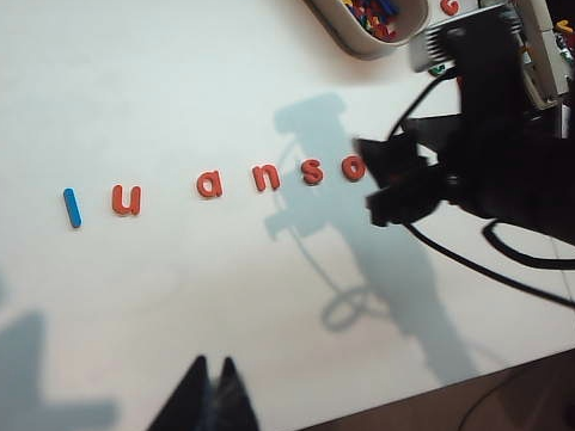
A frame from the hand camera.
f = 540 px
the letter located at <134, 205> offset from gripper (L/R) = Left: 10 cm
the letter located at <134, 205> depth along approach from the gripper tips = 31 cm
